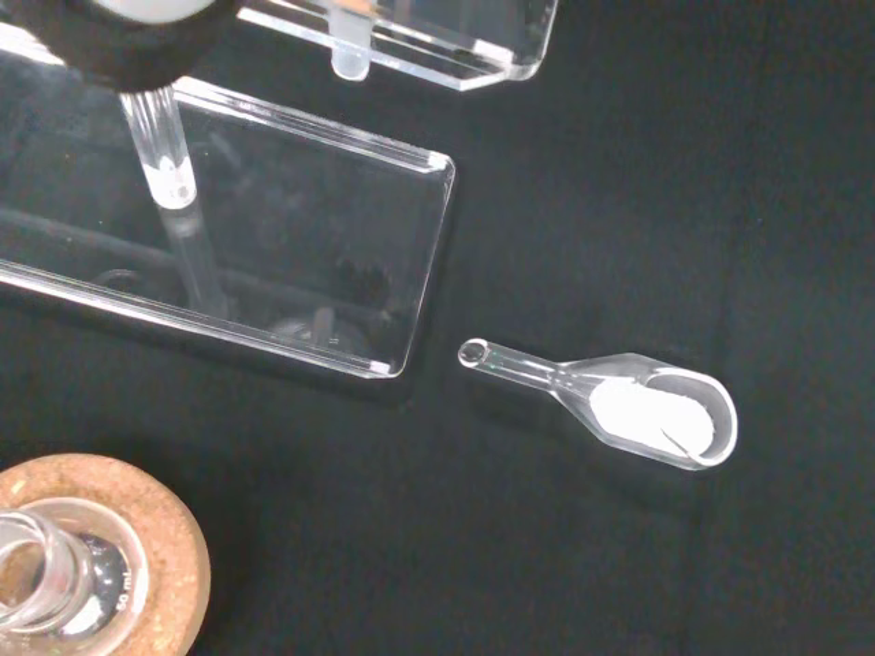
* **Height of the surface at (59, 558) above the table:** 8.3 centimetres.
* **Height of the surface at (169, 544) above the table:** 2.7 centimetres.
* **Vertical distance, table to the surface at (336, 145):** 0.0 centimetres.
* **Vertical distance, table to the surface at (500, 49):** 17.7 centimetres.
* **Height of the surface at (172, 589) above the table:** 2.5 centimetres.
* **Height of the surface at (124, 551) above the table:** 2.9 centimetres.
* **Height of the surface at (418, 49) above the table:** 17.4 centimetres.
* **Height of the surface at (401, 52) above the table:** 17.2 centimetres.
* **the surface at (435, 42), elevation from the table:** 17.5 centimetres.
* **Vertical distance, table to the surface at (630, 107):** 0.0 centimetres.
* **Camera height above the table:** 29.7 centimetres.
